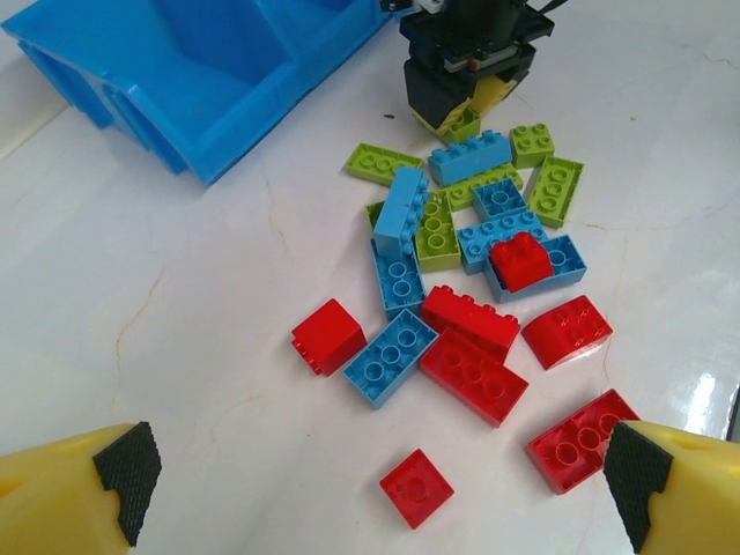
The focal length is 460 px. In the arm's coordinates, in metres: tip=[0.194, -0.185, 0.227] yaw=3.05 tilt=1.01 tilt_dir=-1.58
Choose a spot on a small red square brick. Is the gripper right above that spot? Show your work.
Small red square brick: at (416, 487)
Where the gripper would land: (424, 515)
Gap right in the picture ≈ -0.003 m
Gap up in the picture ≈ 0.015 m
Picture right, in the arm's axes = (cos(yaw), sin(yaw)) = (cos(3.05), sin(3.05)) = (-0.996, 0.091)
Picture up, in the arm's axes = (-sin(yaw), cos(yaw)) = (-0.091, -0.996)
Move = gap right * picture right + gap up * picture up = -0.003 * (-0.996, 0.091) + 0.015 * (-0.091, -0.996) = (0.002, -0.015) m
Target = tip + move = (0.194, -0.185) + (0.002, -0.015) = (0.196, -0.200) m
Length of the move = sqrt(0.002^2 + (-0.015)^2) = 0.015 m
Lined up (within 0.02 m)? 0.015 < 0.02, so yes
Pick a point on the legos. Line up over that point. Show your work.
Legos: at (475, 267)
Where the gripper would land: (424, 515)
Gap right in the picture ≈ 0.048 m
Gap up in the picture ≈ 0.167 m
Picture right, in the arm's axes = (cos(yaw), sin(yaw)) = (cos(3.05), sin(3.05)) = (-0.996, 0.091)
Picture up, in the arm's axes = (-sin(yaw), cos(yaw)) = (-0.091, -0.996)
Move = gap right * picture right + gap up * picture up = 0.048 * (-0.996, 0.091) + 0.167 * (-0.091, -0.996) = (-0.063, -0.162) m
Target = tip + move = (0.194, -0.185) + (-0.063, -0.162) = (0.131, -0.347) m
Length of the move = sqrt((-0.063)^2 + (-0.162)^2) = 0.174 m
Lined up to begin with (within 0.02 m)? 0.174 >= 0.02, so no
